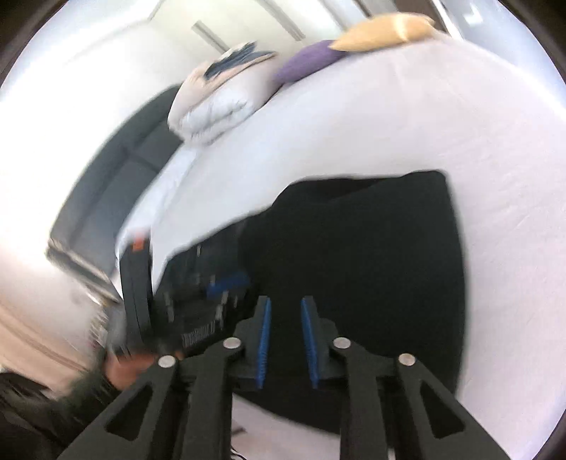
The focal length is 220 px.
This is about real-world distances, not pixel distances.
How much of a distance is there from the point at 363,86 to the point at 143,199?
1.28 metres

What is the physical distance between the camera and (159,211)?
3.373 ft

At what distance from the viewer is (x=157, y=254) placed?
70.2 cm

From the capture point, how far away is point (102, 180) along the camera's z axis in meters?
1.05

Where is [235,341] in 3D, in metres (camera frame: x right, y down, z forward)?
(-0.018, 0.038, 0.078)

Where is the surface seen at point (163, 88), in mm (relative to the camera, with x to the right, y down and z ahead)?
(-1246, -1637, 1586)

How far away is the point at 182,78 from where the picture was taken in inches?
69.58

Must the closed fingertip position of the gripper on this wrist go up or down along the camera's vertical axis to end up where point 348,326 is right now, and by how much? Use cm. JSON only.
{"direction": "down", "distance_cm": 3.3}

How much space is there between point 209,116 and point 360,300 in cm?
120.3

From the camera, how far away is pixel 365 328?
159 mm

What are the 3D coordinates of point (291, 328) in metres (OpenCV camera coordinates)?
(0.009, 0.083, 0.204)

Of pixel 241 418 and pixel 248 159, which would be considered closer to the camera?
pixel 241 418

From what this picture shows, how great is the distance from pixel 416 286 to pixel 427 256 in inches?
1.08

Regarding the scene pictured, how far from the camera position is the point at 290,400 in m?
0.17

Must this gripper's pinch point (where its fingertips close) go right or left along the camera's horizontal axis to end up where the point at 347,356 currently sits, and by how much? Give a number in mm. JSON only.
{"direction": "right", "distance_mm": 23}

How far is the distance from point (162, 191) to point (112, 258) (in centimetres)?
54.4

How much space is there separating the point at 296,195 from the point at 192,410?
0.27 meters

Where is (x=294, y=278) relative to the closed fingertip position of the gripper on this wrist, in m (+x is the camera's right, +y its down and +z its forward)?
(0.012, -0.001, 0.096)

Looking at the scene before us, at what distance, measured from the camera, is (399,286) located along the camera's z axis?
157 millimetres

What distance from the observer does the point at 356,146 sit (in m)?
0.32

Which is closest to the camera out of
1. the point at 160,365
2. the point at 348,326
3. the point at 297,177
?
the point at 160,365

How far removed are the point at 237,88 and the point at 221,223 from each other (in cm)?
82.0

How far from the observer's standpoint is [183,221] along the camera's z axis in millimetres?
694

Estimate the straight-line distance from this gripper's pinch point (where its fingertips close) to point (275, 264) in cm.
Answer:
12.2

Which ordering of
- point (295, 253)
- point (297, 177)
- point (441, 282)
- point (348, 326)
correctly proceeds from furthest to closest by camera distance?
point (297, 177) → point (295, 253) → point (348, 326) → point (441, 282)

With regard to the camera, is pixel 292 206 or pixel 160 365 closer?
pixel 160 365
